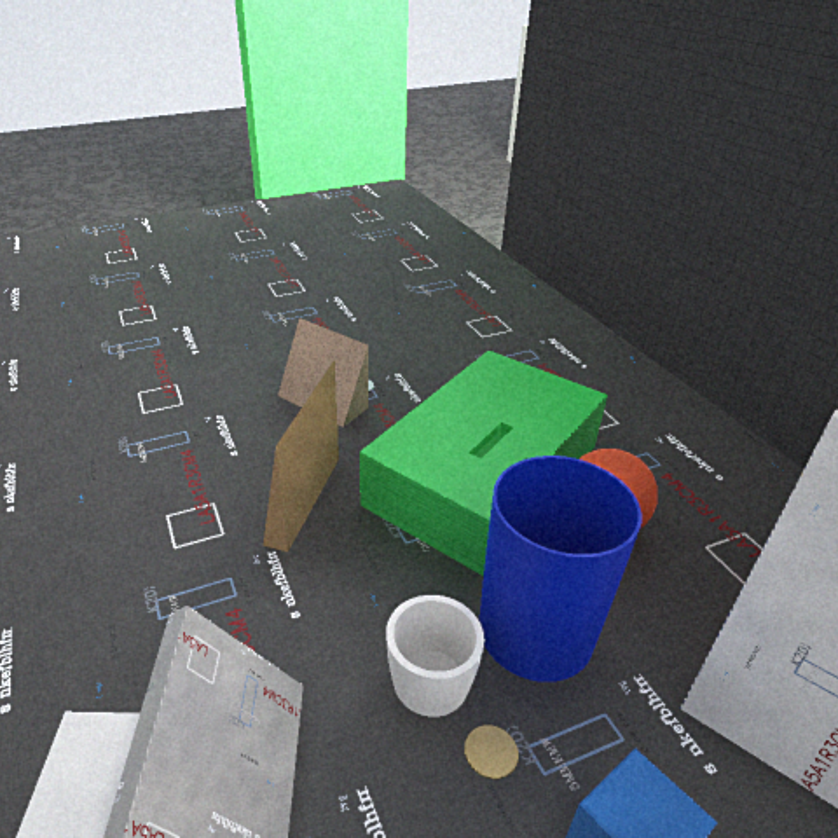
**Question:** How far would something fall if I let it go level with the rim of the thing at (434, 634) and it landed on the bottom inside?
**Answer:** roughly 3.8 centimeters

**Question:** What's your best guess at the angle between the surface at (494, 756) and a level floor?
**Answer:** roughly 0°

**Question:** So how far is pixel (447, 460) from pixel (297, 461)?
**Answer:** roughly 9.5 centimeters

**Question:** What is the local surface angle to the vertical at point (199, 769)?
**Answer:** roughly 38°

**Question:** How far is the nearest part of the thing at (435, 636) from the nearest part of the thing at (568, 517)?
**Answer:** roughly 1.2 centimeters

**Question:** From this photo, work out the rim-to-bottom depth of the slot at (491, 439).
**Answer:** roughly 0.8 centimeters

